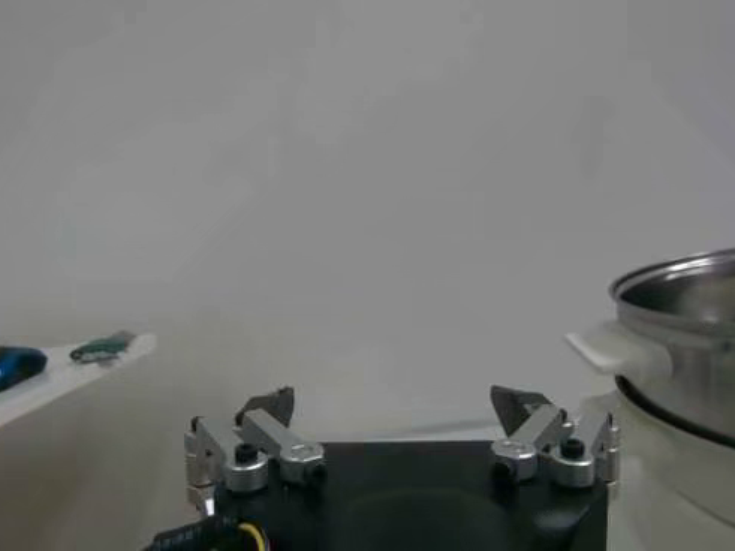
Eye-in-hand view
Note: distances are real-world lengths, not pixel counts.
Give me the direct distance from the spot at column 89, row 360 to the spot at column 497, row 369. 0.496 m
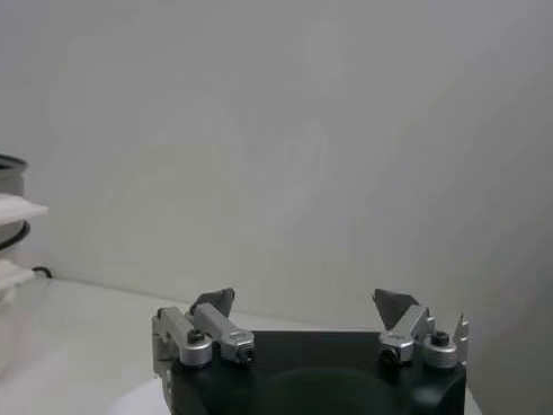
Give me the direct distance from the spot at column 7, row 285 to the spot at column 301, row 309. 0.391 m
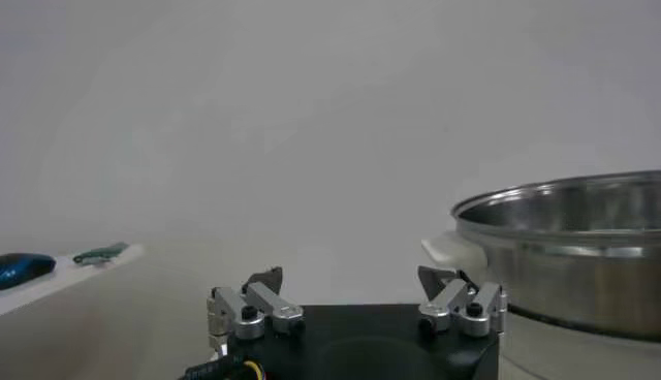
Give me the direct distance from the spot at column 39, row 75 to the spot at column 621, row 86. 1.069 m
